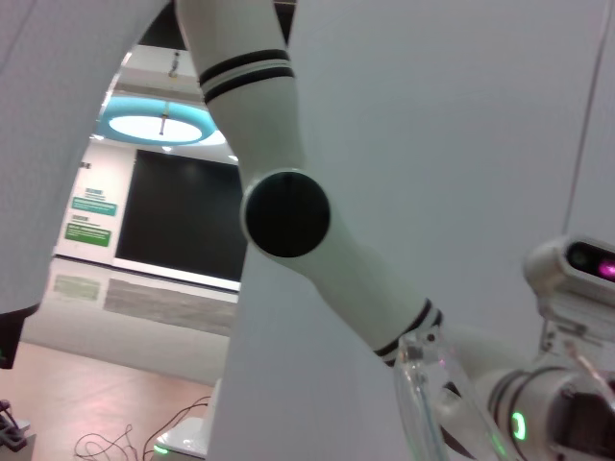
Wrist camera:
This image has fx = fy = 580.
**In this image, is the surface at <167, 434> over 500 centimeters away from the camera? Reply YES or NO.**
NO

